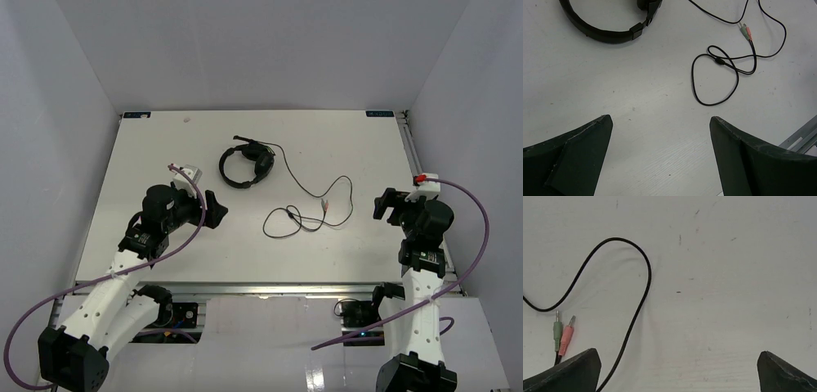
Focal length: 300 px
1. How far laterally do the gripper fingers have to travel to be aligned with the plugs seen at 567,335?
129 millimeters left.
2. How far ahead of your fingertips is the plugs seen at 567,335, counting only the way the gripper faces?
115 millimeters.
